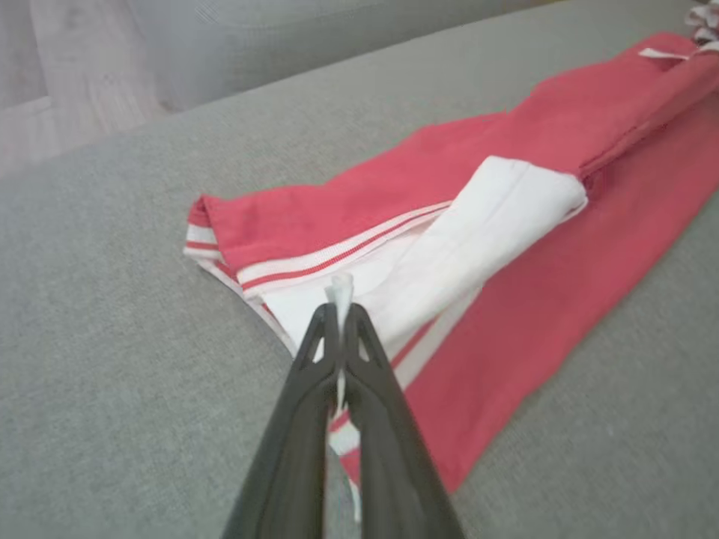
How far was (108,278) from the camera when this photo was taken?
19.0cm

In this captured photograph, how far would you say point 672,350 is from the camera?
0.20m

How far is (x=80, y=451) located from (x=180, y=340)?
0.06m

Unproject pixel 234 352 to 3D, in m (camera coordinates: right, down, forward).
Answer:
(-0.060, 0.040, 0.172)

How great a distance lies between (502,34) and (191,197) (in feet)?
1.12

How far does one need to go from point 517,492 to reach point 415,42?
0.38 meters

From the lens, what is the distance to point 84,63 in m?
0.91

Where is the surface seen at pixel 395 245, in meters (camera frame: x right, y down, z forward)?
(0.018, -0.012, 0.185)

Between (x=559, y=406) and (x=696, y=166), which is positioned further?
(x=696, y=166)

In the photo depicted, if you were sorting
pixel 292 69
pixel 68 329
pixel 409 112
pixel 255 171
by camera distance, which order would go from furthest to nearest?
pixel 292 69
pixel 409 112
pixel 255 171
pixel 68 329

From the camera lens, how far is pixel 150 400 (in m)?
0.16

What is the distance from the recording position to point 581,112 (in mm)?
245

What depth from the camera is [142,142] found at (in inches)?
10.33

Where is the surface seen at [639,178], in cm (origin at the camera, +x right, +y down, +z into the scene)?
(18.1, -5.9, 24.3)

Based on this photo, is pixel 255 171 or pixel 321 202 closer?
pixel 321 202

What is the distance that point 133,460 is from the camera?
0.14 m

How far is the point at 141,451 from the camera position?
147 mm

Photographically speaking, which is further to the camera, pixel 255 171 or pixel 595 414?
pixel 255 171

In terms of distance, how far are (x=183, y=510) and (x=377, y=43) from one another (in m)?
0.54

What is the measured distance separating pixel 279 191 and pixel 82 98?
3.150 feet

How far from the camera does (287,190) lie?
0.20 m

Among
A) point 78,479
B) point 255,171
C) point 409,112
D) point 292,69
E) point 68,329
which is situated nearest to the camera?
point 78,479

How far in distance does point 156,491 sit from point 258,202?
14.2 cm
